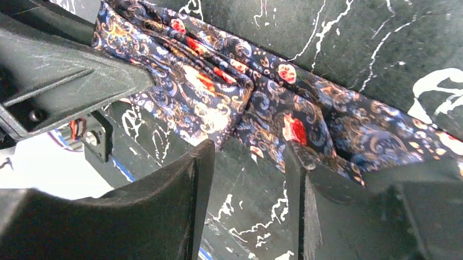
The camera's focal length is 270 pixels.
Is the patterned fabric @ x=229, y=91 left or right of the gripper, and by how much in m?
0.010 meters to the left or so.

How far must I push the gripper forward so the fingertips line up with the patterned fabric @ x=229, y=91 in m?
Close to 0.023 meters.

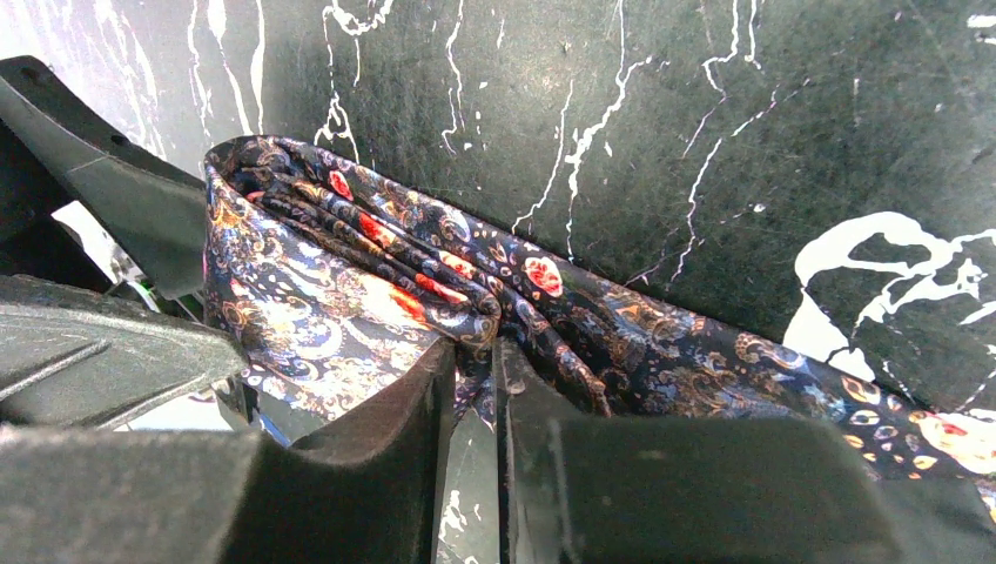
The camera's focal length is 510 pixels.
Is the patterned fabric @ x=354, y=269 left or right of the gripper, and by how much in m?
0.031 meters to the left or so.

How far must I push the gripper forward so the fingertips line up with the patterned fabric @ x=354, y=269 in m?
Close to 0.009 meters.

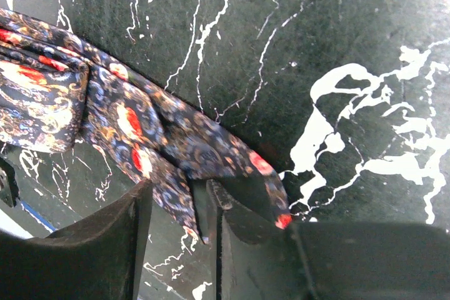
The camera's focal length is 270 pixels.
Is the patterned fabric @ x=34, y=78 left or right of the gripper, and by how much in m?
0.070 meters to the left or so.

How far must I push the gripper forward so the fingertips line up with the patterned fabric @ x=34, y=78 in m?
Close to 0.033 meters.

